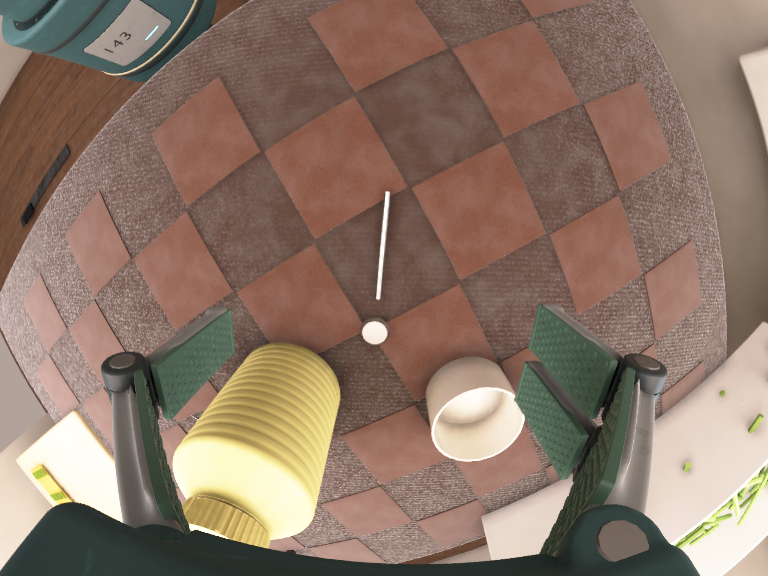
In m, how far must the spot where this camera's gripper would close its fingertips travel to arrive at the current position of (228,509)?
0.231

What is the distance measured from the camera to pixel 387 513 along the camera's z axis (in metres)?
0.616

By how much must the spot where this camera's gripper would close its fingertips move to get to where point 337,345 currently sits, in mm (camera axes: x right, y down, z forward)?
(-69, 57, 339)

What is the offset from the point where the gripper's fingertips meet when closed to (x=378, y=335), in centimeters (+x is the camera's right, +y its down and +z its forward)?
(-0.6, 3.8, 32.0)

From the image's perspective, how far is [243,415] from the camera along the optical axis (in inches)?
12.89

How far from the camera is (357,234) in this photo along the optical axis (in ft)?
1.529

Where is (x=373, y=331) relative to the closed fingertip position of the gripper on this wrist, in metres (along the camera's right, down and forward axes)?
(-0.013, 0.032, 0.318)

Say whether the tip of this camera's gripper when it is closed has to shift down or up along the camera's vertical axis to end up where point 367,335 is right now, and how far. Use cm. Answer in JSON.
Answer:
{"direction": "down", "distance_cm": 3.9}

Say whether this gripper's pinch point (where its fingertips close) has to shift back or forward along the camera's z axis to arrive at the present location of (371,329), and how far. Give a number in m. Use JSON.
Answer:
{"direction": "forward", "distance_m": 0.317}

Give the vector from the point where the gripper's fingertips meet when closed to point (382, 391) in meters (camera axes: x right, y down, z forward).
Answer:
(0.000, 0.136, 0.360)

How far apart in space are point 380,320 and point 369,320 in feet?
0.052

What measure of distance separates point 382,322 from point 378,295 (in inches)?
1.58

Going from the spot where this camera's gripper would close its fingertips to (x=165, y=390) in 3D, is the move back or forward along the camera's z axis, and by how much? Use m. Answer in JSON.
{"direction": "back", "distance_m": 0.063}

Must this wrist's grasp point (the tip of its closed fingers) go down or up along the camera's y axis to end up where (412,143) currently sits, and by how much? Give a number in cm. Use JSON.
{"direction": "up", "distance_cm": 22.5}

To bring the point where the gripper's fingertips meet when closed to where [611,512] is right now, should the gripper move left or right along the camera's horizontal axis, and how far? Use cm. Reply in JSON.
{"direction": "right", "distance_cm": 4.2}

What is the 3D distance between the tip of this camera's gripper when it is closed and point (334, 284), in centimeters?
31.8

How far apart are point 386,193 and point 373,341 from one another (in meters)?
0.211

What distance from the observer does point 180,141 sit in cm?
42.4

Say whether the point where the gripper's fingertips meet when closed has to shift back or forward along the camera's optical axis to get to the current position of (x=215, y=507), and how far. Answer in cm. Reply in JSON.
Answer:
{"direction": "forward", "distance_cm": 6.7}

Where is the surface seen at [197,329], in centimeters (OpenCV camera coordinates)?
(-8.5, 1.9, 13.9)
